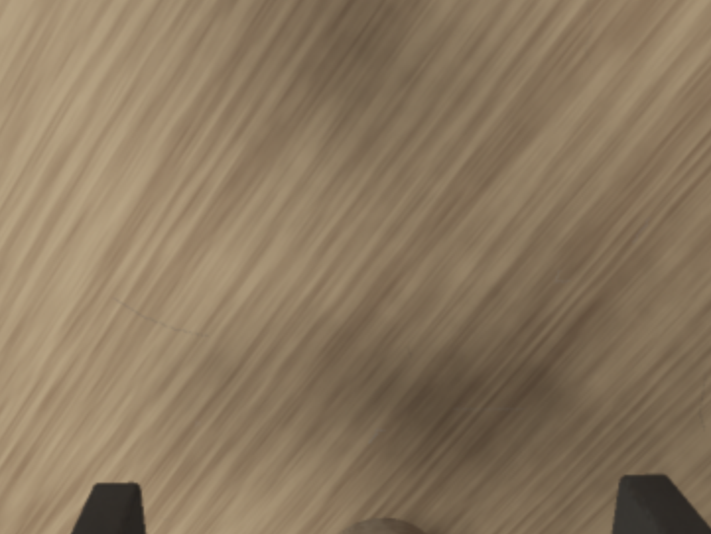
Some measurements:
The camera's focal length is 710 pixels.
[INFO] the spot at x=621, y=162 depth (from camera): 6 in
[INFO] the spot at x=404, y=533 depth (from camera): 7 in
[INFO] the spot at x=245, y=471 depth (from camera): 7 in
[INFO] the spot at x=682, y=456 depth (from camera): 7 in
